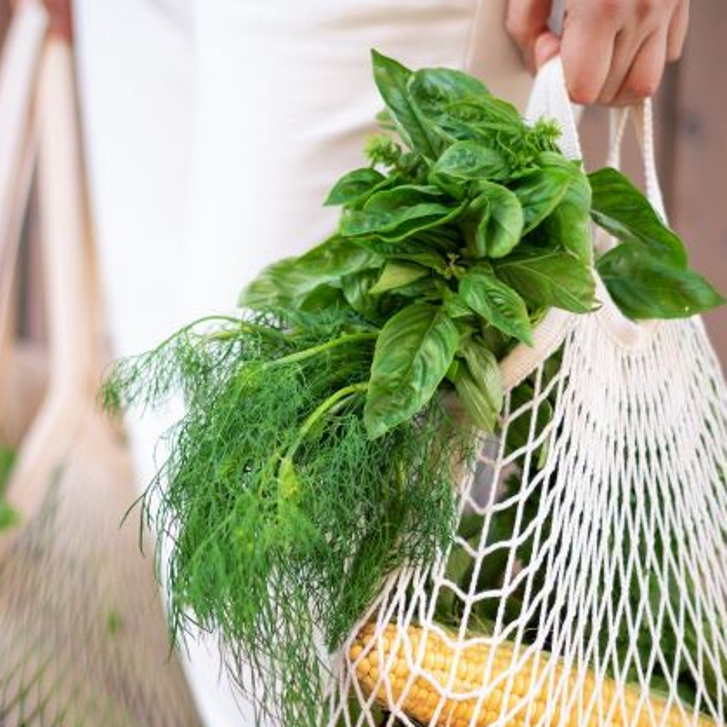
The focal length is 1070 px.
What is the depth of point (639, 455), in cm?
43.3
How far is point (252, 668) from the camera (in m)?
0.383
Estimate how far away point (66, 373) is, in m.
0.723
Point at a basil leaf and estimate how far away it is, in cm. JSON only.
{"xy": [307, 276], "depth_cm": 41.6}
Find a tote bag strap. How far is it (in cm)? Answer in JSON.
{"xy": [569, 144], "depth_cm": 39.7}
